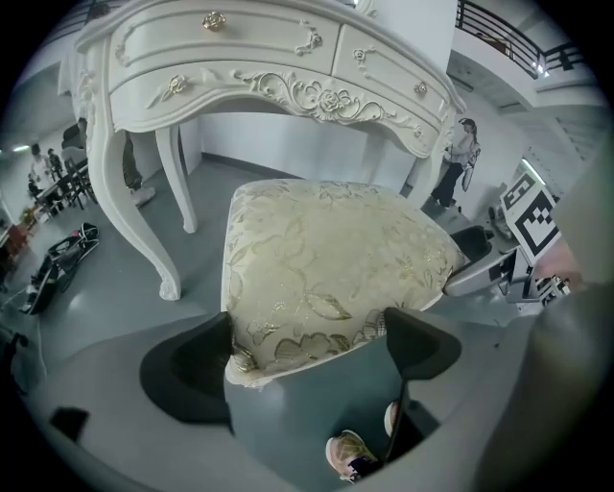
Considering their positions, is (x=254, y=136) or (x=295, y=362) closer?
(x=295, y=362)

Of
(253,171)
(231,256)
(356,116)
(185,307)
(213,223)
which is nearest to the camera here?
(231,256)

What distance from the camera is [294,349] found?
86 mm

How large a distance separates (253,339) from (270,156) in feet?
4.667

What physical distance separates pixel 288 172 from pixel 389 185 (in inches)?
32.62

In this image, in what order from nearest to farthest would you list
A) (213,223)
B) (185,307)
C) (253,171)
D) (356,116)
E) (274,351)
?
1. (274,351)
2. (356,116)
3. (185,307)
4. (213,223)
5. (253,171)

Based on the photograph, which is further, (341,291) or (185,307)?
(185,307)

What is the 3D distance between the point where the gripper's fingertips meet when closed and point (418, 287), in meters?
0.096

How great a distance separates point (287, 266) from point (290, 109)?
0.905 feet

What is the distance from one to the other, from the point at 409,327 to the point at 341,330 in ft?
0.149

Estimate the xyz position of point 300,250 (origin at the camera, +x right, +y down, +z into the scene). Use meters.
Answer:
(-0.007, 0.006, 0.118)

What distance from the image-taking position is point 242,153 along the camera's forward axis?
128.0cm

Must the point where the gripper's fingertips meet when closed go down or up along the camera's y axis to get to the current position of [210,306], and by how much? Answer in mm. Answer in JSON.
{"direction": "down", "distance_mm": 178}

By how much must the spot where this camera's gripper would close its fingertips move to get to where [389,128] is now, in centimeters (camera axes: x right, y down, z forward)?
(18.6, -32.9, 15.6)

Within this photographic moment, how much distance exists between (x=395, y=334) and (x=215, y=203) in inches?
44.14

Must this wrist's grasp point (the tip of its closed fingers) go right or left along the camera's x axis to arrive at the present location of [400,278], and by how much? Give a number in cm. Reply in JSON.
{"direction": "right", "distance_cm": 7.4}

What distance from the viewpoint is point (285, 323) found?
0.089 metres

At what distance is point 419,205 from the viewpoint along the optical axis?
49.1 cm

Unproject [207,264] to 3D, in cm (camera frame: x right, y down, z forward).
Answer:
(-44.7, 9.5, 56.2)

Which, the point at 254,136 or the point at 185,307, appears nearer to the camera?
the point at 185,307

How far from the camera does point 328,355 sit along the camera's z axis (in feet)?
0.292

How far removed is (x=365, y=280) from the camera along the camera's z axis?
11.0 cm

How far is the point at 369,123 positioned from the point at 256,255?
371 millimetres

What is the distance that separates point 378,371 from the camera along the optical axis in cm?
39.7

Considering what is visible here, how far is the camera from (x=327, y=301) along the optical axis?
9.8cm

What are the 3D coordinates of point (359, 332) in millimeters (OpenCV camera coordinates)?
(38, 66, 95)

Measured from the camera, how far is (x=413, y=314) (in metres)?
0.077
